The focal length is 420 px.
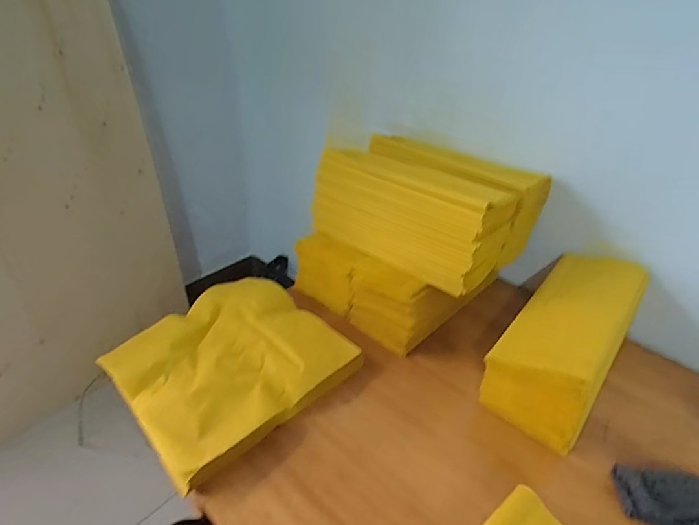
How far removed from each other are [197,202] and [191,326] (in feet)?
2.295

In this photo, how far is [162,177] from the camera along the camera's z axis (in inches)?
43.98

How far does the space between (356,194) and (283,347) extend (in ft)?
0.884

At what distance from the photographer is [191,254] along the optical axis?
1.293 meters

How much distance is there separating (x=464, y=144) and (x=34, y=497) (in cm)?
137.3

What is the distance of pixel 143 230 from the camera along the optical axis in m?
1.093

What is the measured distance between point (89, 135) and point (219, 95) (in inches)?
15.23

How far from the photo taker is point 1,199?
0.813 metres

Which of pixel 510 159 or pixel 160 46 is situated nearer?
pixel 160 46

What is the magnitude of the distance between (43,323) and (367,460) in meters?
0.839

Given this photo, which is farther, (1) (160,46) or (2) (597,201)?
(2) (597,201)

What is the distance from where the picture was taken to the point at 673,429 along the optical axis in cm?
58.3

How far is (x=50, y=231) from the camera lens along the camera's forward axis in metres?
0.918

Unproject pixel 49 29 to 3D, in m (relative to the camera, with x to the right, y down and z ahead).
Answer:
(-0.611, -0.474, 0.855)

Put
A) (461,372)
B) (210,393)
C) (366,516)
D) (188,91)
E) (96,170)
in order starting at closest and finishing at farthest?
(366,516), (210,393), (461,372), (96,170), (188,91)

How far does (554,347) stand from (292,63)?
3.738 feet

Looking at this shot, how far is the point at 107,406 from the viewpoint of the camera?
1024mm

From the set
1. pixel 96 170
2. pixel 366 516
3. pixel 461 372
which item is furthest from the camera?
pixel 96 170

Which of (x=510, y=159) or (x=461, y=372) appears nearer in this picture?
(x=461, y=372)

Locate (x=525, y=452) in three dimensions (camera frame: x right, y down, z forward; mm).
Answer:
(234, 252, 557)

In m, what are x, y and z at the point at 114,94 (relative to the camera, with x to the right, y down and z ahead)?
(-0.542, -0.386, 0.970)

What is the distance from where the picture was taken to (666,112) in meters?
1.069

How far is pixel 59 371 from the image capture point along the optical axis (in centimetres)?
99.8
